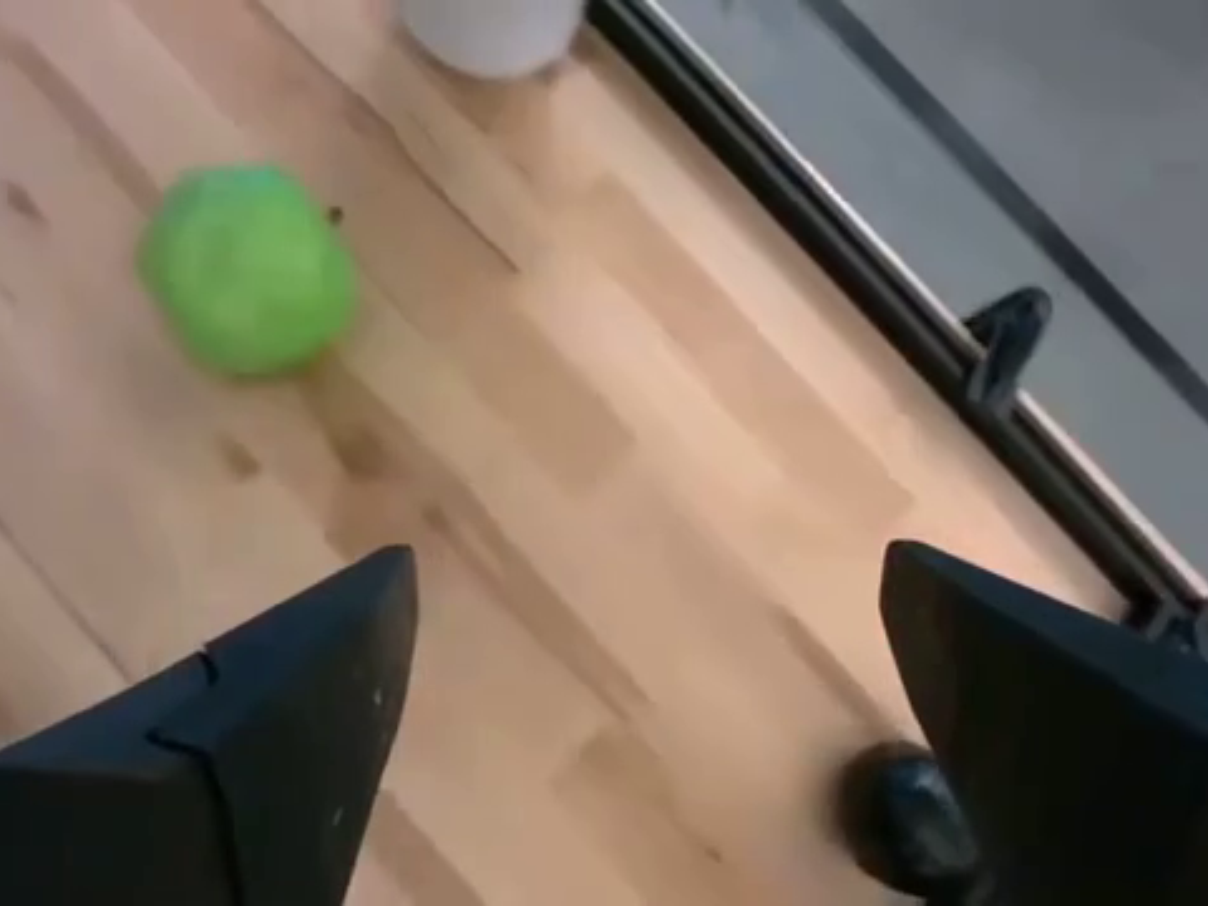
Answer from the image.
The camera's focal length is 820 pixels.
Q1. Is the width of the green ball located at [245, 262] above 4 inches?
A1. Nope

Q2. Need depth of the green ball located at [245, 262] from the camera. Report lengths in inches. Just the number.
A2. 11.2

